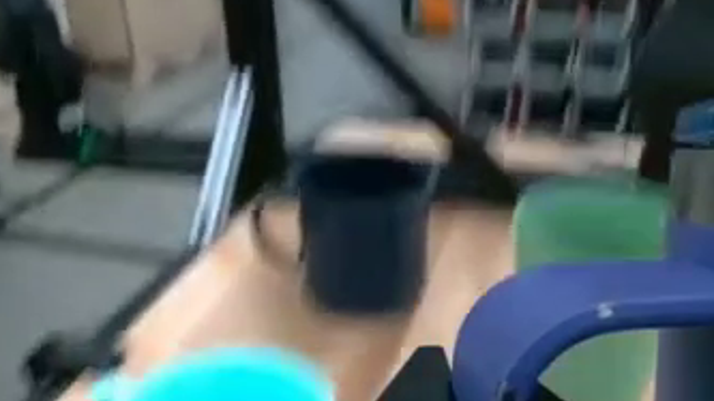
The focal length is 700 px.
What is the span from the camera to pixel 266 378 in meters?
0.291

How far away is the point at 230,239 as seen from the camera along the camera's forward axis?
0.573 m

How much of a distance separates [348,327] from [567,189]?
0.177m

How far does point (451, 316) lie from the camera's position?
18.15 inches

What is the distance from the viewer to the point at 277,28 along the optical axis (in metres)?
0.607

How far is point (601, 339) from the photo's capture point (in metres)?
0.303

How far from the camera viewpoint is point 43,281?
77.80 inches

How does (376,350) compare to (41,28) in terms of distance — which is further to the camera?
(41,28)

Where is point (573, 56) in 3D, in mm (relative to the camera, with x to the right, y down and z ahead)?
(652, -428, 2088)

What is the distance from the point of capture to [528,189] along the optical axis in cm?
58.2

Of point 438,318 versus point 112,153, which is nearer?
point 438,318

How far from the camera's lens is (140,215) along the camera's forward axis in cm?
236.6

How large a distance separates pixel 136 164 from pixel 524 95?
1.653 meters

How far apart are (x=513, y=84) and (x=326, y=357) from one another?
1.833 meters

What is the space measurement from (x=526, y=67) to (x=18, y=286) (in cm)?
160.7

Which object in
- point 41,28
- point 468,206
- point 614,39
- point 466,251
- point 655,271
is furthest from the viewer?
point 614,39

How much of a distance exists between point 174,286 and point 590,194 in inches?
12.10

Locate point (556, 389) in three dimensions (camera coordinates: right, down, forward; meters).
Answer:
(0.098, 0.092, 0.328)

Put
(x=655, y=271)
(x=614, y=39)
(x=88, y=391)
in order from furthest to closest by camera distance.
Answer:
(x=614, y=39), (x=88, y=391), (x=655, y=271)

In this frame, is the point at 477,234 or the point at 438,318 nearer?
the point at 438,318

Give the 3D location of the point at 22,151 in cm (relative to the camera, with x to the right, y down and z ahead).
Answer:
(-34.1, -4.9, 72.6)

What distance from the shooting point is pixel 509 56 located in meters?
2.130

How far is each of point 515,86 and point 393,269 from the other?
179.8 centimetres
